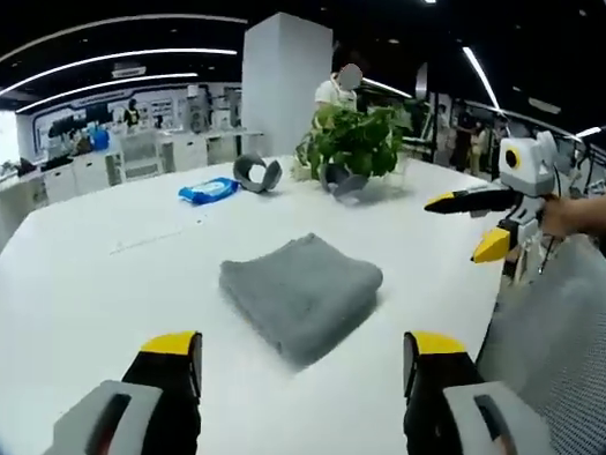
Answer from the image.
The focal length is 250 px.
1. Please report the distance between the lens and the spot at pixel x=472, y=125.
around 3.96 m
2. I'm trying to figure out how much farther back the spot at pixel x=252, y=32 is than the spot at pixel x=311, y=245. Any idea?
around 2.69 m
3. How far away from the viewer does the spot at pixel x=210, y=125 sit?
around 3.36 m
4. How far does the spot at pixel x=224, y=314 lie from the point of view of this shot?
around 0.30 m
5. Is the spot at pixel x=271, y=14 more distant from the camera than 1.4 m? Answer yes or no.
yes
